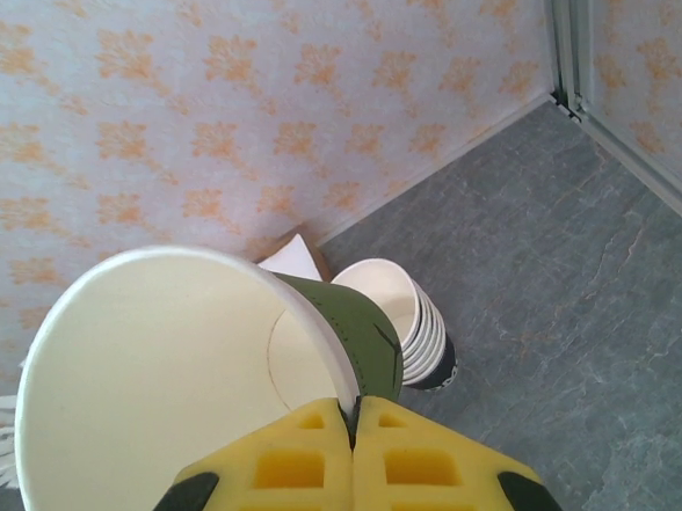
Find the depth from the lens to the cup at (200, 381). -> ~15.3 centimetres
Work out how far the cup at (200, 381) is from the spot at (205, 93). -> ~39.3 centimetres
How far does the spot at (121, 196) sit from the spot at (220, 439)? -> ~45.3 centimetres
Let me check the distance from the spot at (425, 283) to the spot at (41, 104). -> ~44.6 centimetres
